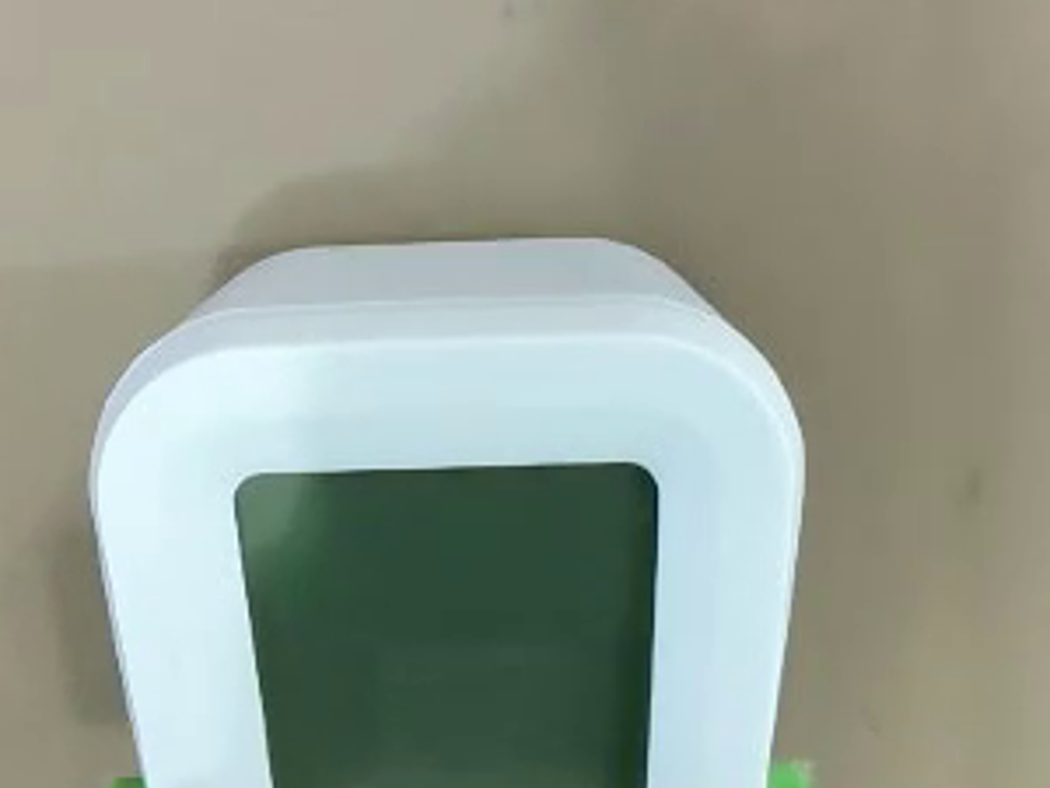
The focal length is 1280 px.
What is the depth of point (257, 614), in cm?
11.2
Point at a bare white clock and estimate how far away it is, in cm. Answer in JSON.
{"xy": [442, 653], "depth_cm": 11.3}
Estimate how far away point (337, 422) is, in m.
0.106
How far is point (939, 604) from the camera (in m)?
0.180
